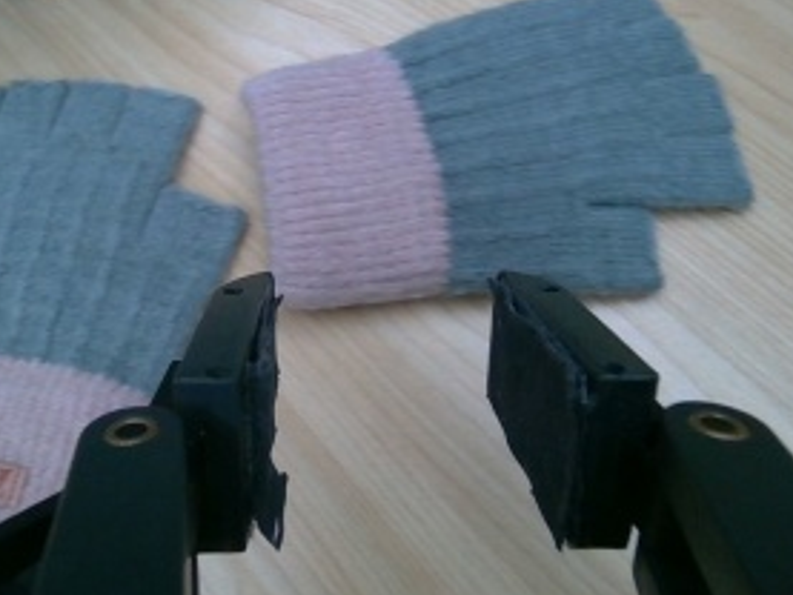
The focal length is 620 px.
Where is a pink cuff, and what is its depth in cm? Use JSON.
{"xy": [356, 198], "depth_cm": 18.3}
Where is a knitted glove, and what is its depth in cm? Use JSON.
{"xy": [476, 150], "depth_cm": 19.1}
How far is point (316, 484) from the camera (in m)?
0.172
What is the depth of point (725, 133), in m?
0.199
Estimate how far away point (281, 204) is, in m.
0.181
